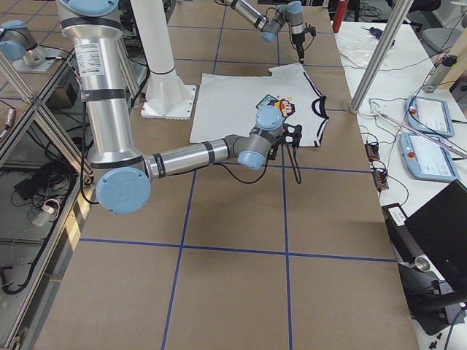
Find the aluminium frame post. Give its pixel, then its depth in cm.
(380, 54), 115.8 cm
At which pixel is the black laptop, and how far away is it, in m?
(430, 244), 0.933 m
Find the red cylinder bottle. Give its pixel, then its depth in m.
(341, 12), 1.998 m
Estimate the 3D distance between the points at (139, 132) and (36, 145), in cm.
142.6
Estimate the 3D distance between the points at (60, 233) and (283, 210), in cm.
157.5
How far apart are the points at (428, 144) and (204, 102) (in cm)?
121.2
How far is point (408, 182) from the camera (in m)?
1.308
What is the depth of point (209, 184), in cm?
118.1
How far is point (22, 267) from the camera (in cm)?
168.9
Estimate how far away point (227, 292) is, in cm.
93.1
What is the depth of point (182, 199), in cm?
113.8
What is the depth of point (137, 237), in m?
1.040
